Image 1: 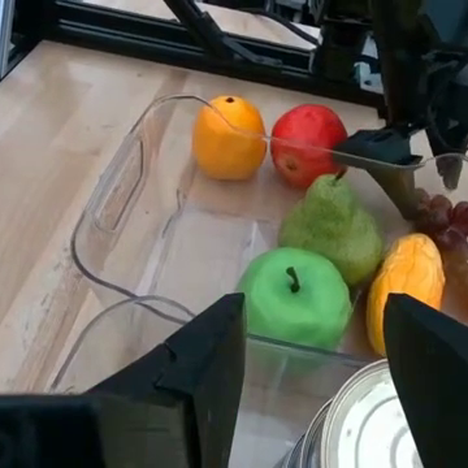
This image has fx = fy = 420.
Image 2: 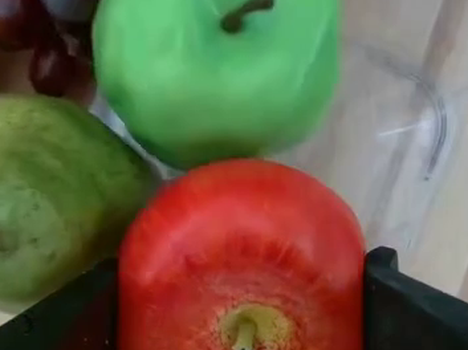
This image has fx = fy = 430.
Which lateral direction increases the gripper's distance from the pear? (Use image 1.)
left
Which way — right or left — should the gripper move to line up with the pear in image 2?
left
